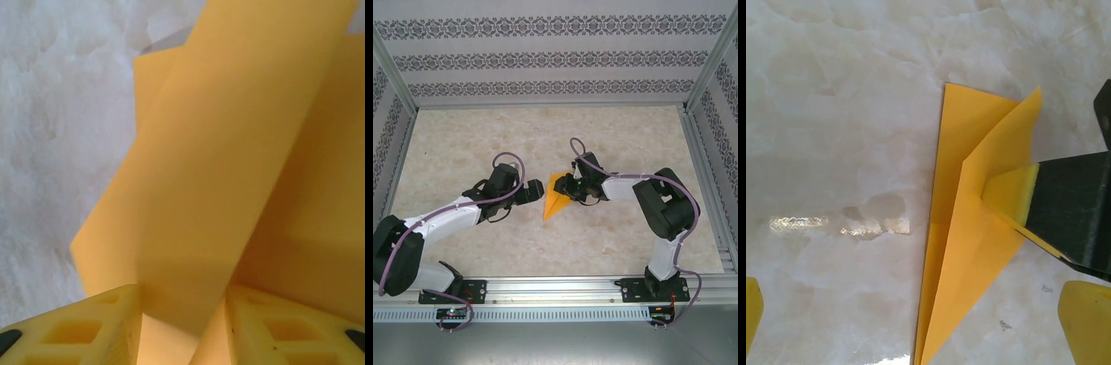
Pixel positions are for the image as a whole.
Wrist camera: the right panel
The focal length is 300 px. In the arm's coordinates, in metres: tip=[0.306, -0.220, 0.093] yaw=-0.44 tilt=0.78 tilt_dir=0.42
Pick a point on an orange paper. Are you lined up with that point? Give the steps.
Orange paper: pixel (970, 228)
Where the gripper would land if it went straight down: (830, 262)
Error right in the image: about 0.098 m
Error up in the image: about 0.017 m
Image right, in the arm's axes = (cos(yaw), sin(yaw)) = (cos(-0.44), sin(-0.44)) = (0.905, -0.426)
Image up, in the arm's axes = (-sin(yaw), cos(yaw)) = (0.426, 0.905)
Move = error right * image right + error up * image up = 0.098 * (0.905, -0.426) + 0.017 * (0.426, 0.905) = (0.096, -0.026) m
Target = tip + move = (0.306, -0.220) + (0.096, -0.026) = (0.402, -0.246) m
Length of the move = sqrt(0.096^2 + (-0.026)^2) = 0.099 m
Lined up (within 0.02 m)? 0.099 >= 0.02, so no
